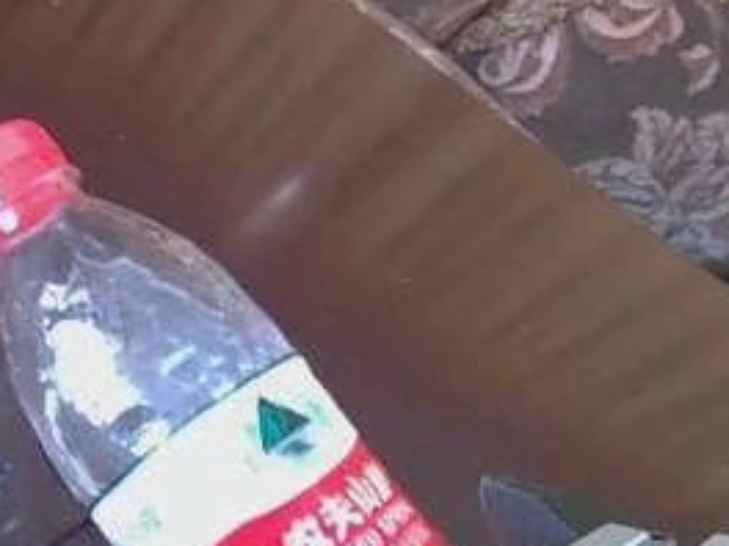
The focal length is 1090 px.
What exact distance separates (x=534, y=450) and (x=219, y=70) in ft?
0.590

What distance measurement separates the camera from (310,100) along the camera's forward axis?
1.430ft

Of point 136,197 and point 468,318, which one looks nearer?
point 136,197

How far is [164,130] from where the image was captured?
0.369 metres

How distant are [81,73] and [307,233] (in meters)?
0.097

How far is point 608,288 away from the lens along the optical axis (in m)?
0.498

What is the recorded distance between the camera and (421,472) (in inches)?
14.15

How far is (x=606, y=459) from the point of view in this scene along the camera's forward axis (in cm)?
42.7

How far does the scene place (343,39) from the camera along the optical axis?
1.566ft

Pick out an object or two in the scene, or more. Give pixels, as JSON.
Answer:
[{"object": "small clear plastic bottle", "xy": [180, 398]}]

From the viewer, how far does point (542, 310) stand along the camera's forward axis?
45.6 cm

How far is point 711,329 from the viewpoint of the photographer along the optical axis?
535 millimetres

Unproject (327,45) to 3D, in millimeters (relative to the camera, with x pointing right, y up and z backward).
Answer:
(-17, 97, -466)

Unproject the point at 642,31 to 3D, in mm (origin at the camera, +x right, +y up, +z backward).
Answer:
(337, 301, -1422)

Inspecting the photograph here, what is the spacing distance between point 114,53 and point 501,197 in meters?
0.188
